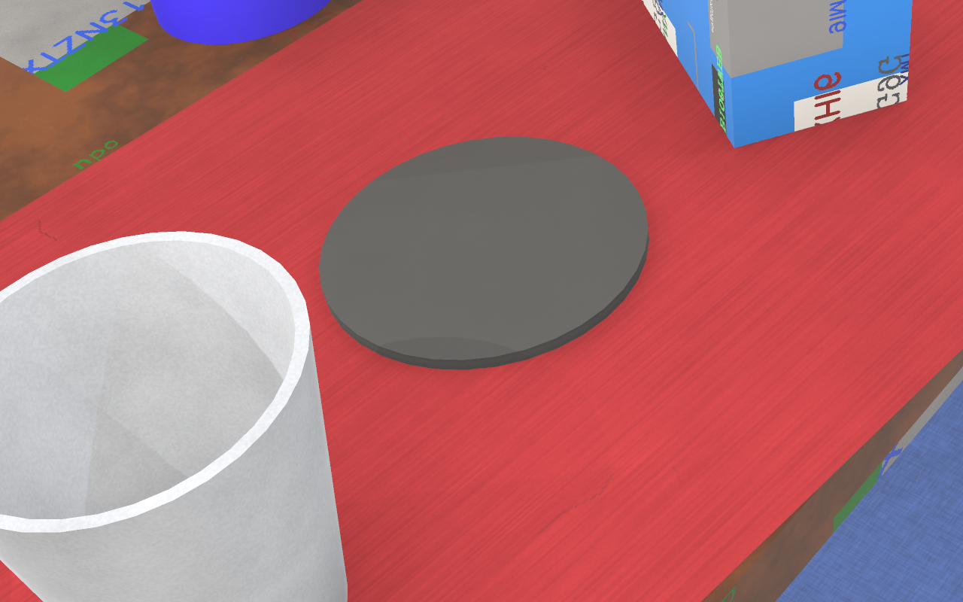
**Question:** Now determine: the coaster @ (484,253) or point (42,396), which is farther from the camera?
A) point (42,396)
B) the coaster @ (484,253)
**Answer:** B)

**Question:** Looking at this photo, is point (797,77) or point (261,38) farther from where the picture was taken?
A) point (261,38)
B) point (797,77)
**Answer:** A)

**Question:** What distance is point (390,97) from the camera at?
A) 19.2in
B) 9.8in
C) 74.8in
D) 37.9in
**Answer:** A)

